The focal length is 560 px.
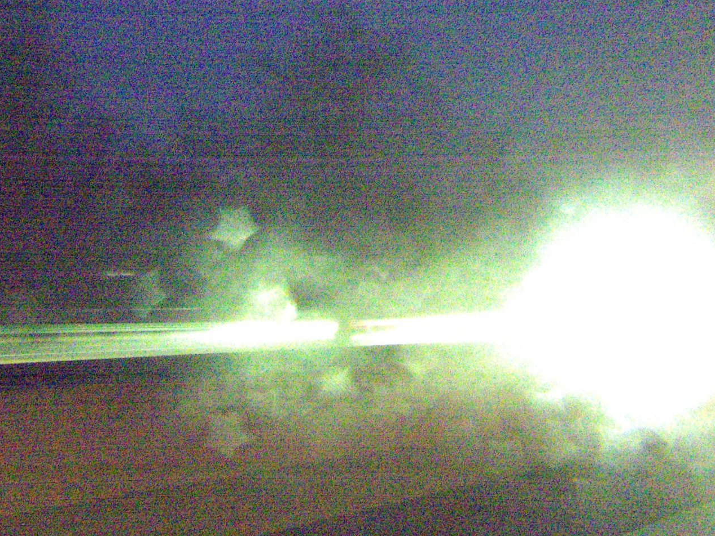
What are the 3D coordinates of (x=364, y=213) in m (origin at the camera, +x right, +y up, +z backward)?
(0.36, 3.07, -33.08)

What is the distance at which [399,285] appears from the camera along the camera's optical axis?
136 ft

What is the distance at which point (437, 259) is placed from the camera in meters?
52.1

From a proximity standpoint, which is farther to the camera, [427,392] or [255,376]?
[427,392]

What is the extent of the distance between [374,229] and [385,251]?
1.71 meters

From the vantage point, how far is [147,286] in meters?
33.5

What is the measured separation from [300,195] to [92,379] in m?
28.9

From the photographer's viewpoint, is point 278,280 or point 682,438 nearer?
point 682,438

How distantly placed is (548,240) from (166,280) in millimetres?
31472

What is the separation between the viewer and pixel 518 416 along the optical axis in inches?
197

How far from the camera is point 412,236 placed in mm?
41896

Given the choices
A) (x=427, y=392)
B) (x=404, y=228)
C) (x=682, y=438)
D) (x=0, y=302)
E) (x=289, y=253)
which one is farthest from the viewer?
(x=404, y=228)

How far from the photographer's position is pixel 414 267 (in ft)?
137

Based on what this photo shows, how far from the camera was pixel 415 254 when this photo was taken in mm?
41858

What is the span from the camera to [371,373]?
4.10m

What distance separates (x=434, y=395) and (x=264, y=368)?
4.42 ft

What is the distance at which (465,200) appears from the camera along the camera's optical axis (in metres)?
53.8

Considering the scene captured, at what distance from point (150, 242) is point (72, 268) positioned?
8.92 metres

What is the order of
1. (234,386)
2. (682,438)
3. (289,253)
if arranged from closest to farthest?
1. (234,386)
2. (682,438)
3. (289,253)

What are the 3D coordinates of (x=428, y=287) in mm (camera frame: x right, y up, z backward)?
(6366, -1728, -52000)

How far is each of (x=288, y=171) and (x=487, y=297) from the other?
3446cm

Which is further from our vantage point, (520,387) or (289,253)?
(289,253)

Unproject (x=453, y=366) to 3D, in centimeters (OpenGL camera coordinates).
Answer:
(77, -77, -461)
